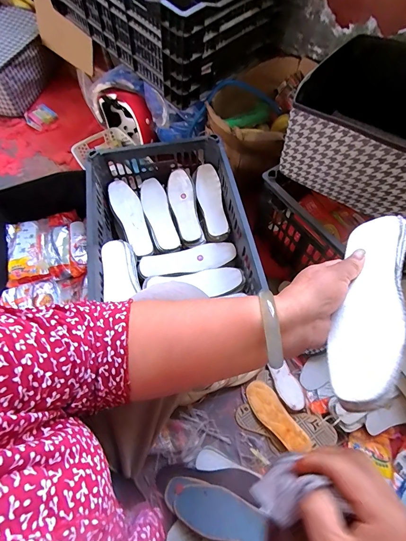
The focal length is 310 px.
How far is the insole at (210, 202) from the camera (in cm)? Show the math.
Endpoints: (203, 164), (218, 240)
Real span ≈ 20.3 cm
Span in the image = √((218 − 203)² + (240 − 164)²) = 77 px
Distance from the camera = focal length × real span ÷ span in the image = 310 × 20.3 ÷ 77 = 81.7 cm
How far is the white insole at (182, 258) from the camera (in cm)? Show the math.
Endpoints: (138, 271), (235, 250)
Real span ≈ 24.4 cm
Span in the image = √((235 − 138)² + (271 − 250)²) = 99 px
Distance from the camera = focal length × real span ÷ span in the image = 310 × 24.4 ÷ 99 = 76.4 cm
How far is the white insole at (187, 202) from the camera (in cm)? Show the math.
Endpoints: (176, 169), (192, 244)
Real span ≈ 19.9 cm
Span in the image = √((192 − 176)² + (244 − 169)²) = 77 px
Distance from the camera = focal length × real span ÷ span in the image = 310 × 19.9 ÷ 77 = 80.1 cm
